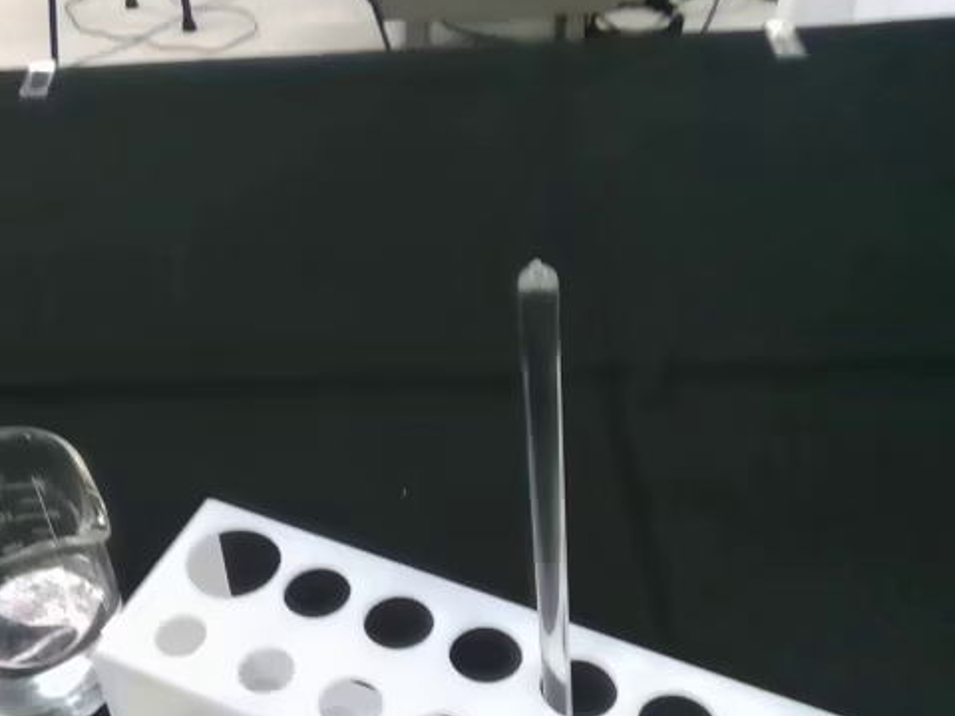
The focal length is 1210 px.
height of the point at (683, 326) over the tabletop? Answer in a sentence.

Its height is 0.000 m.

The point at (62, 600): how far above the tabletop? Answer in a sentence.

It's 0.062 m up.

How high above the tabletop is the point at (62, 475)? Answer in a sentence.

It's 0.082 m up.

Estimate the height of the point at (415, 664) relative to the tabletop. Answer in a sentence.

Its height is 0.089 m.

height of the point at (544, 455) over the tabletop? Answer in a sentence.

It's 0.197 m up.

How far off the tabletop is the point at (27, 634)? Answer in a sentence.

Its height is 0.052 m.

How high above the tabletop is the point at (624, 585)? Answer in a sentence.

It's 0.000 m up.

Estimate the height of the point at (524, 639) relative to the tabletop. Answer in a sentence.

It's 0.090 m up.

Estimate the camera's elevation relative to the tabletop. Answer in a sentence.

The camera is at 0.391 m.

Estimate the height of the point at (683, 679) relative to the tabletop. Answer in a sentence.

Its height is 0.090 m.

